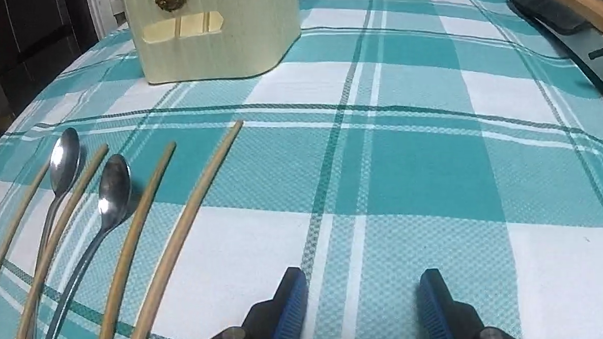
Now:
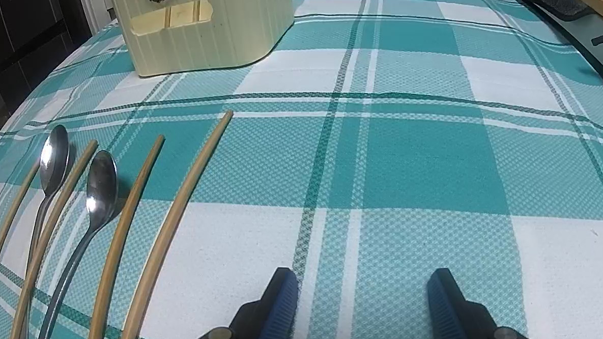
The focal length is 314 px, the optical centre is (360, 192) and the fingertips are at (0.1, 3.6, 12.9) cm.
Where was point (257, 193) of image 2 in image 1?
[266, 199]
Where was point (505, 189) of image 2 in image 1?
[501, 198]
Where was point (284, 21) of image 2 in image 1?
[291, 33]
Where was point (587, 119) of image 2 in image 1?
[583, 131]
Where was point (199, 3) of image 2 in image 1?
[209, 14]
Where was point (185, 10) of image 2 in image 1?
[195, 20]
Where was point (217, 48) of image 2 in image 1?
[226, 58]
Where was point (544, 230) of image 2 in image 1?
[538, 236]
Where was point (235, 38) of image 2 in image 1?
[245, 49]
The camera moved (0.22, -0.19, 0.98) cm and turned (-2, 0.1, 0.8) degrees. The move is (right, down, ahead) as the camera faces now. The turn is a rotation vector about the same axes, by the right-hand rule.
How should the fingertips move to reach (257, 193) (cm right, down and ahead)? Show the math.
Match in image 1: (266, 199)
Lens distortion: small
Without the rotation = (266, 199) rotated by (2, -0.1, -0.8) degrees = (265, 189)
Disparity in x = 265 - 257 = 8 px, too small to triangulate
Estimated depth ≈ 15.3 cm
Right of the camera ≈ -5.3 cm
Down from the camera ≈ 0.1 cm
From the fingertips = (right, down, depth) - fingertips = (-5.3, 0.1, 15.3) - (0.1, 3.6, 12.9) = (-5.4, -3.5, 2.4) cm
Would the fingertips close on that exact spot? no
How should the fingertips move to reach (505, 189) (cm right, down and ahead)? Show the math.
Match in image 1: (501, 198)
Lens distortion: small
Without the rotation = (501, 198) rotated by (2, -0.1, -0.8) degrees = (500, 185)
Disparity in x = 500 - 505 = -5 px, too small to triangulate
Estimated depth ≈ 15.3 cm
Right of the camera ≈ 7.6 cm
Down from the camera ≈ -0.2 cm
From the fingertips = (right, down, depth) - fingertips = (7.6, -0.2, 15.3) - (0.1, 3.6, 12.9) = (7.5, -3.8, 2.4) cm
Would the fingertips close on that exact spot? no
